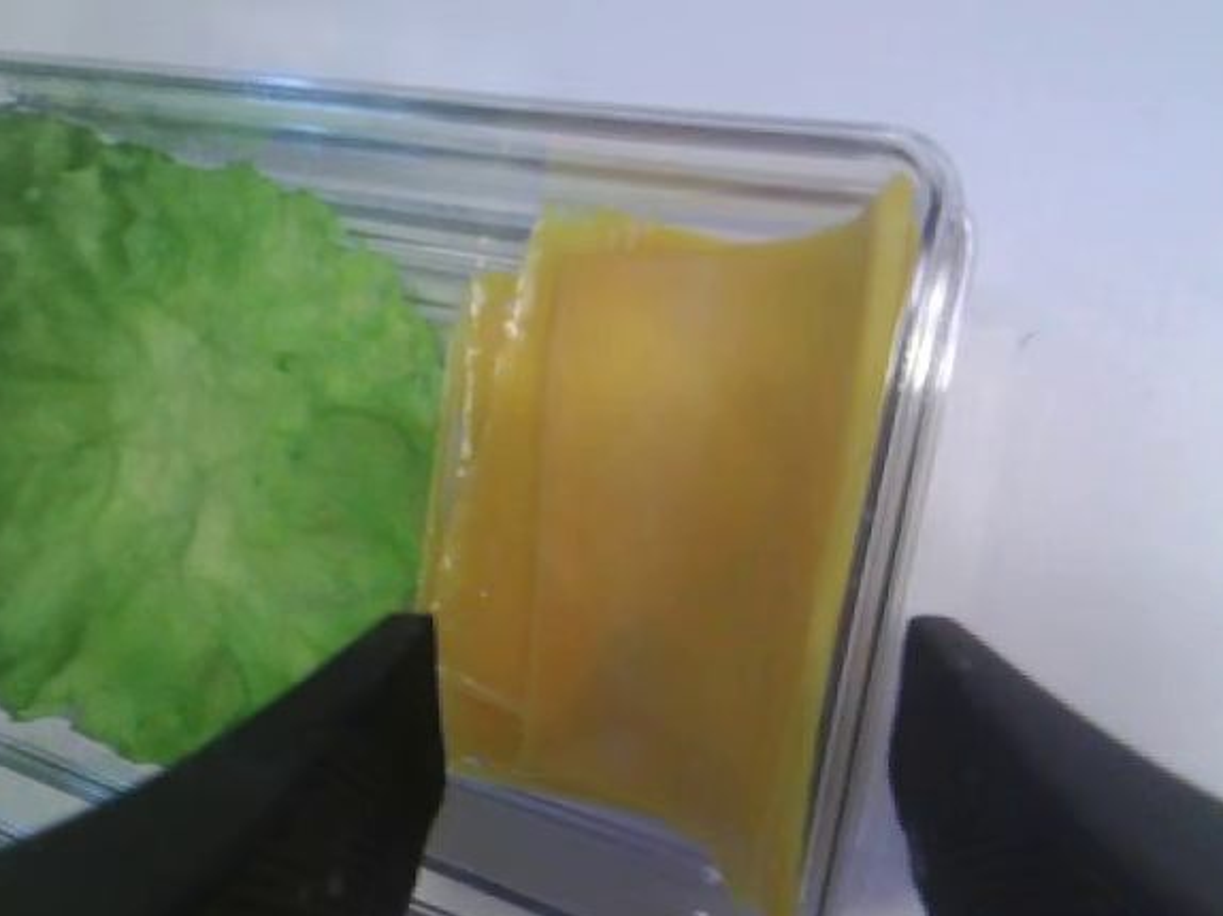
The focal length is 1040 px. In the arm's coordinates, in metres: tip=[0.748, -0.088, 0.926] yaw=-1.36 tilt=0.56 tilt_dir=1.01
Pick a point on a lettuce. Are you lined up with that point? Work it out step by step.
Lettuce: pixel (212, 373)
Spot straight below the gripper: (737, 659)
Offset right in the image ≈ -0.117 m
Offset up in the image ≈ 0.046 m
Image right, in the arm's axes = (cos(yaw), sin(yaw)) = (cos(-1.36), sin(-1.36)) = (0.209, -0.978)
Image up, in the arm's axes = (-sin(yaw), cos(yaw)) = (0.978, 0.209)
Move = offset right · image right + offset up · image up = -0.117 · (0.209, -0.978) + 0.046 · (0.978, 0.209) = (0.021, 0.124) m
Goal = tip + move = (0.748, -0.088) + (0.021, 0.124) = (0.769, 0.036) m
Length of the move = √(0.021² + 0.124²) = 0.126 m
Lined up (within 0.02 m)? 0.126 ≥ 0.02, so no
